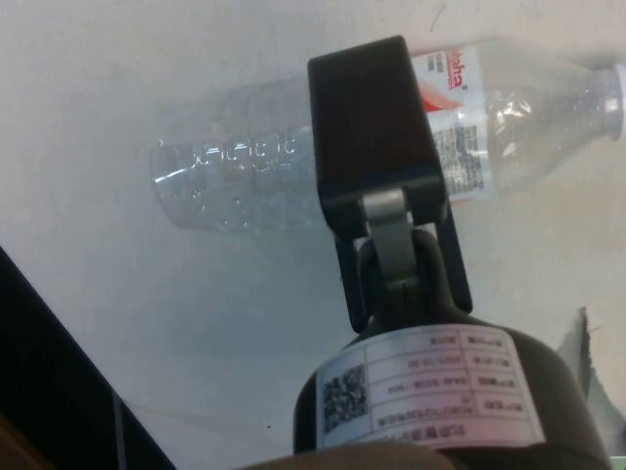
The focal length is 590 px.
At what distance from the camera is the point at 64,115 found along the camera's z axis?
13.00 inches

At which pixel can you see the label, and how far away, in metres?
(451, 123), 0.243 metres

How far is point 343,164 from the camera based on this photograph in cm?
16.8

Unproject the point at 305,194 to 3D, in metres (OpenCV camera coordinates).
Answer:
(-0.004, -0.024, 0.274)

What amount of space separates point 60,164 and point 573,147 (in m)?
0.28

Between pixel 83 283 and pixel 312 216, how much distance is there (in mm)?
223

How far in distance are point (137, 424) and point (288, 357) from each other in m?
0.22

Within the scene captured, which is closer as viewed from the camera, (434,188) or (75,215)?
(434,188)

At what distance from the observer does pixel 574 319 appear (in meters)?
0.40

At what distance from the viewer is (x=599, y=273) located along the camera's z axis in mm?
367

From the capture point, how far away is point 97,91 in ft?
1.04

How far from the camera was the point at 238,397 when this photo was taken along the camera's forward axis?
0.51 meters

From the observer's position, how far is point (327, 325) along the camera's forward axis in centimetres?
43.1

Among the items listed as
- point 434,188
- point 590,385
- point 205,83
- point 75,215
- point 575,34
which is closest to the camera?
point 434,188

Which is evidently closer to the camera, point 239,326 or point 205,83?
point 205,83

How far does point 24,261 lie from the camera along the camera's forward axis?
418mm

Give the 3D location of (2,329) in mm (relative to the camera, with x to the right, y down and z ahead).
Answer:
(-314, 85, 604)

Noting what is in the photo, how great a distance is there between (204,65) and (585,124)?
18.0 centimetres
